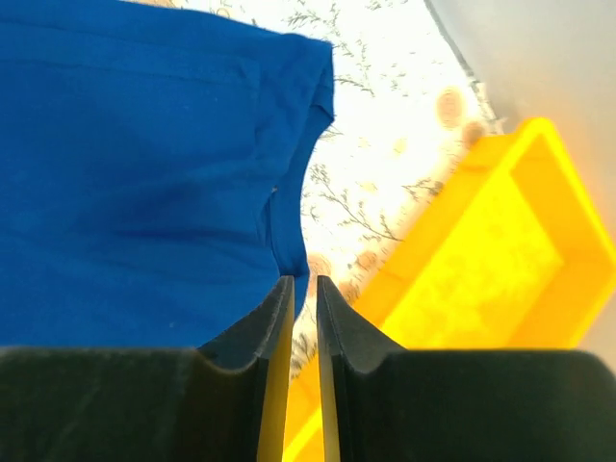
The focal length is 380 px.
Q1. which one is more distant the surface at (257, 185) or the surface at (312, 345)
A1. the surface at (312, 345)

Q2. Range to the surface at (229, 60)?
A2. 9.9 inches

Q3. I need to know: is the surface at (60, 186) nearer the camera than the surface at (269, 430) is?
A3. nope

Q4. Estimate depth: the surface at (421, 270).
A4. 11.9 inches

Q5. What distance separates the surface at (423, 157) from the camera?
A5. 13.9 inches

